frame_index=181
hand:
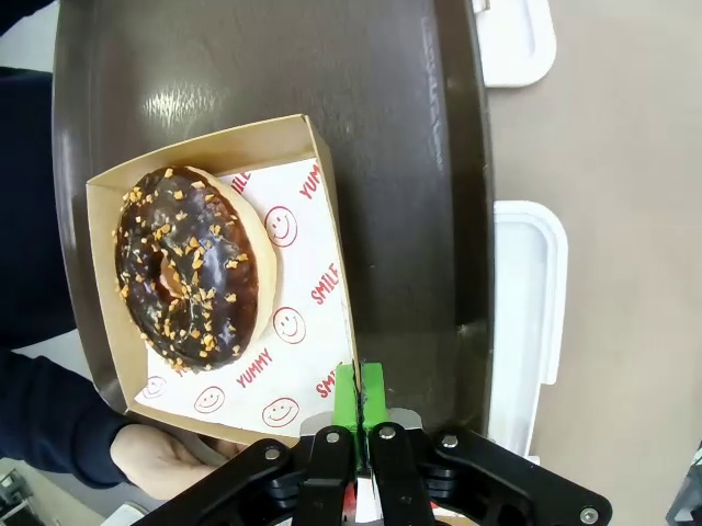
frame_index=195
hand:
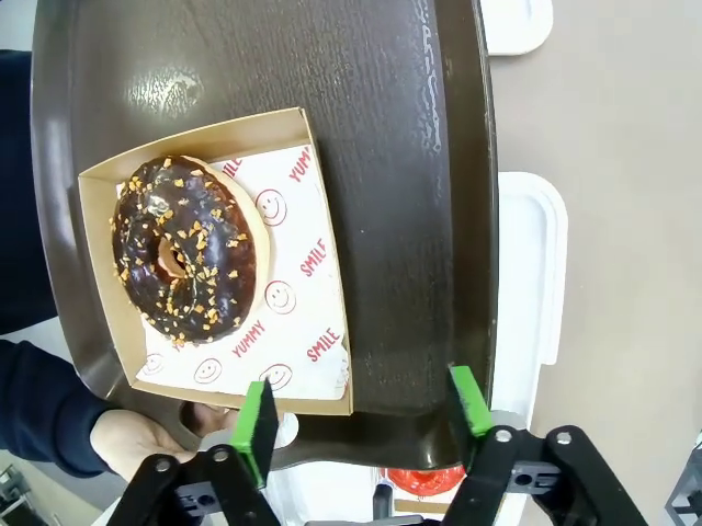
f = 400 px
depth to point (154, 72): 185 millimetres
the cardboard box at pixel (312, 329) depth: 180 millimetres
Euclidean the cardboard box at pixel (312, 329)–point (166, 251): 76 millimetres
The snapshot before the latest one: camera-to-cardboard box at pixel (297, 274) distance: 173 millimetres
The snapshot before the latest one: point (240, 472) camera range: 87 millimetres
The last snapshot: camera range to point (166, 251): 165 millimetres
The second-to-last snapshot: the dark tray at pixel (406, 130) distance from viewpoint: 163 millimetres
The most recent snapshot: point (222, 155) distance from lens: 170 millimetres
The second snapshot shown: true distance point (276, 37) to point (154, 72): 78 millimetres
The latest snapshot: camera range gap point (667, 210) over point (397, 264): 120 millimetres
